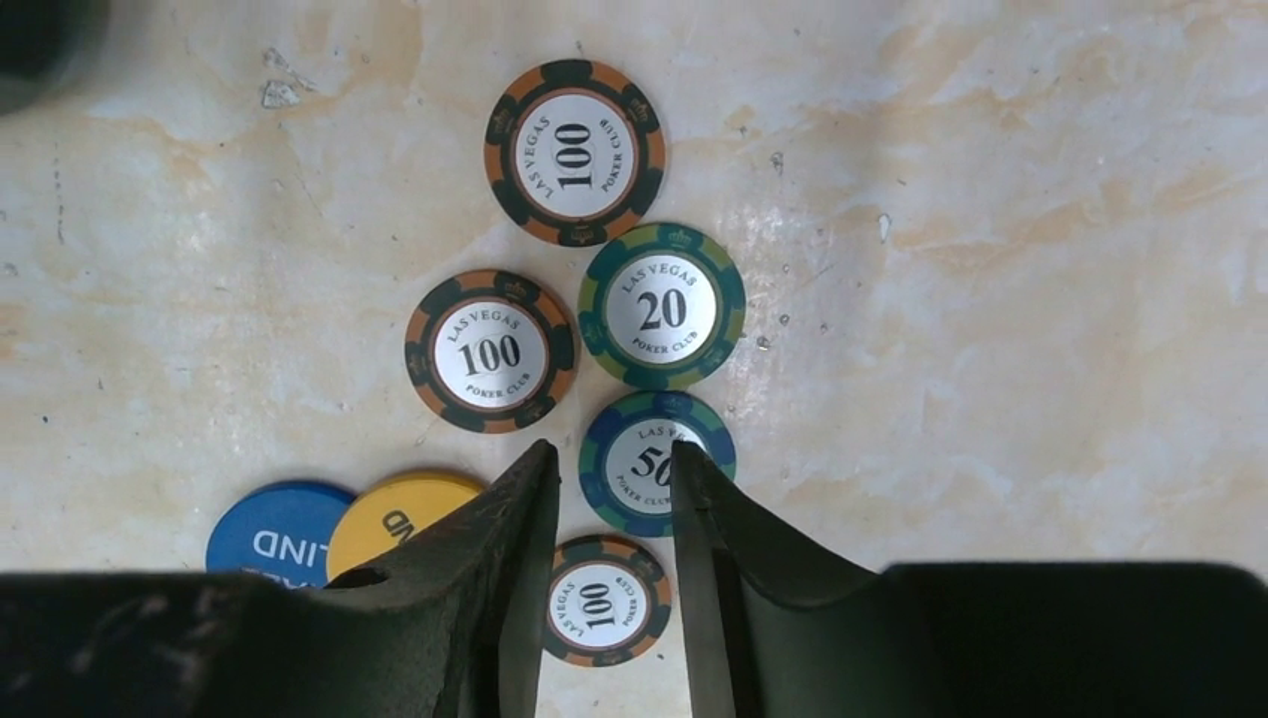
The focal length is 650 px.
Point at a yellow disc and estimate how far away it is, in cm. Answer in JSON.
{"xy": [416, 497], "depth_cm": 15.8}
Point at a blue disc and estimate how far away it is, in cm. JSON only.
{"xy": [271, 534], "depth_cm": 16.1}
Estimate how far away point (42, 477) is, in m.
0.16
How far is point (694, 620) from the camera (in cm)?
10.4
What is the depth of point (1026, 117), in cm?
14.8
